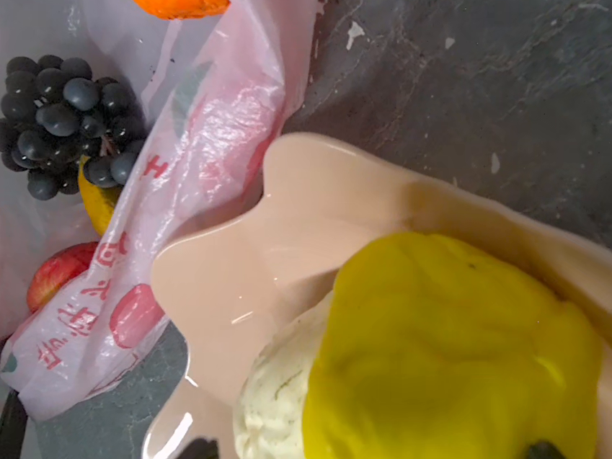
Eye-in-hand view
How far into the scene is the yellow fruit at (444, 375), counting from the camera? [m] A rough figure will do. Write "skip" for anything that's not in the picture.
0.11

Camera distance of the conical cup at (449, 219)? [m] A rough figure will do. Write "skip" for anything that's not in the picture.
skip

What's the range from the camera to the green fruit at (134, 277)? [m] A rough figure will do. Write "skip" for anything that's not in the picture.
skip

